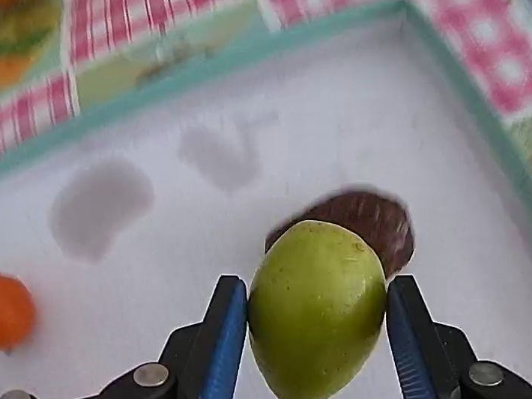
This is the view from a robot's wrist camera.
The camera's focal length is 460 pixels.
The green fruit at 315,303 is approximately 36 mm in width.
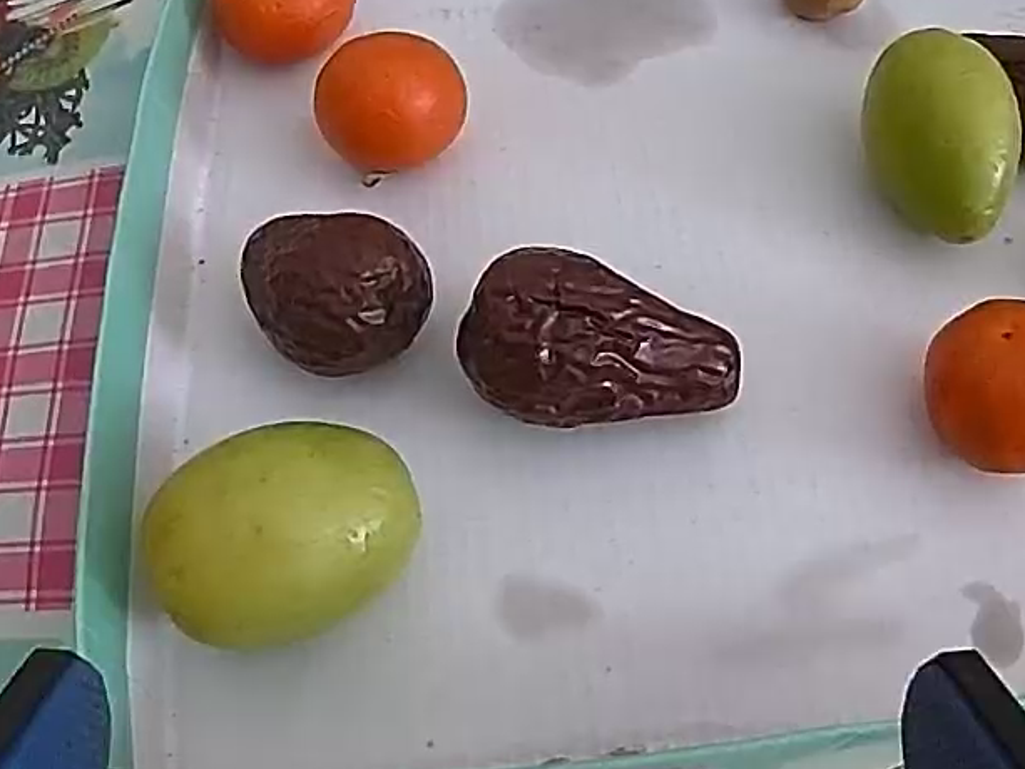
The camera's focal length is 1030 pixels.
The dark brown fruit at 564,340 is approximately 30 mm in width.
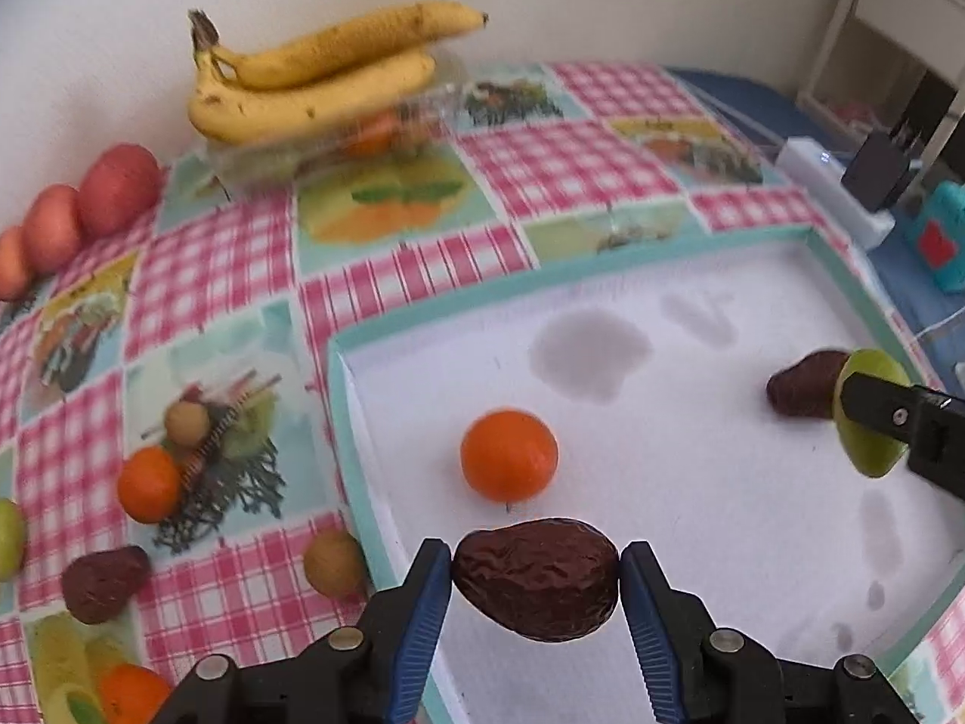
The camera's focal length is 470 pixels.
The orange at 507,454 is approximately 35 mm in width.
